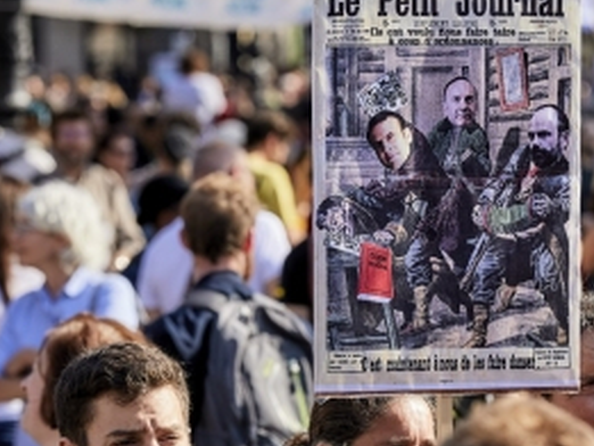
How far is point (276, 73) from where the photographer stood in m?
42.3

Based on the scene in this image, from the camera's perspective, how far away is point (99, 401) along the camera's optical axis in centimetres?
541

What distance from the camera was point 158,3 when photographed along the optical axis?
60.8 ft

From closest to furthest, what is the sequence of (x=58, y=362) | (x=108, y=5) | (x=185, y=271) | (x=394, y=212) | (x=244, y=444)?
(x=394, y=212), (x=58, y=362), (x=244, y=444), (x=185, y=271), (x=108, y=5)

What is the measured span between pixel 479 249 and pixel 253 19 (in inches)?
535

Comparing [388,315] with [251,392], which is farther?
[251,392]

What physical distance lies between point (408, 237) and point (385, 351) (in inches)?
10.4

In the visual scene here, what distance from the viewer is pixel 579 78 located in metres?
5.36

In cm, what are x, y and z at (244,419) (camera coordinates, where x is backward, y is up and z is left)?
(-778, -66, 18)

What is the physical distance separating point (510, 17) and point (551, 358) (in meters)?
0.79

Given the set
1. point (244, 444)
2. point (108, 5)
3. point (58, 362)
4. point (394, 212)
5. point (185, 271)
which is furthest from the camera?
point (108, 5)

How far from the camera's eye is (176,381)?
217 inches

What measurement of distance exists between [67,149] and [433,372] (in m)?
8.19

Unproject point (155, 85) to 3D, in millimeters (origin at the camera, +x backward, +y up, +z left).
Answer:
(-32428, 1916, 1962)

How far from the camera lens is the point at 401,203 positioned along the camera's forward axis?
5.24 meters

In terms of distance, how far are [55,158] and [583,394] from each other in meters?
8.74

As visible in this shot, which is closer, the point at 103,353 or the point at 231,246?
the point at 103,353

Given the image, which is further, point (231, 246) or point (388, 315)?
point (231, 246)

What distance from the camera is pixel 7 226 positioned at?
921cm

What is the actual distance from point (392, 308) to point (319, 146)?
15.8 inches

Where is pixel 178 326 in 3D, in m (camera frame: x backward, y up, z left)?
(-7.90, -0.35, 0.40)

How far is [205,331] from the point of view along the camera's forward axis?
7881 mm

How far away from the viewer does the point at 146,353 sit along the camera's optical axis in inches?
217
